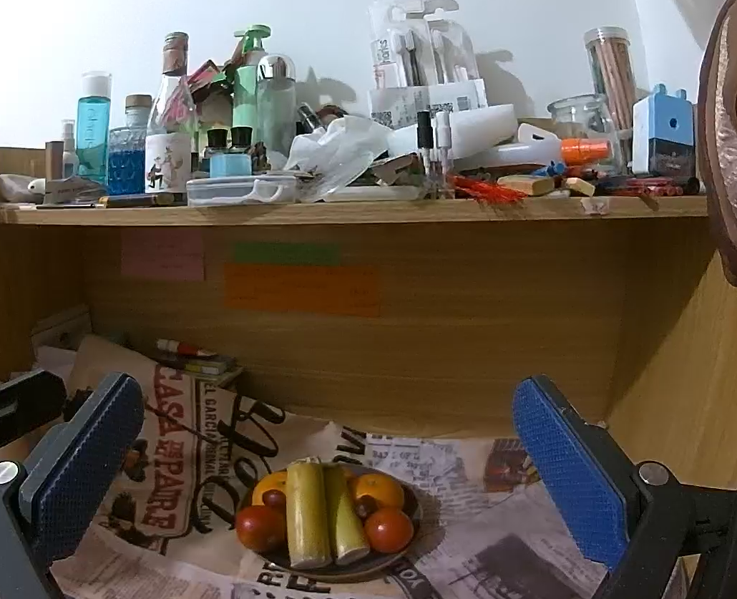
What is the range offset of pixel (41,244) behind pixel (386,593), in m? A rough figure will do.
0.16m
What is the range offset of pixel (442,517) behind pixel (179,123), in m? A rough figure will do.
0.10m
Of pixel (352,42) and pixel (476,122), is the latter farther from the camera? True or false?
False
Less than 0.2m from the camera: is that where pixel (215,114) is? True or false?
False
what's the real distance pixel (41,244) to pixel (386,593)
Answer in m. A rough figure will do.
0.61m
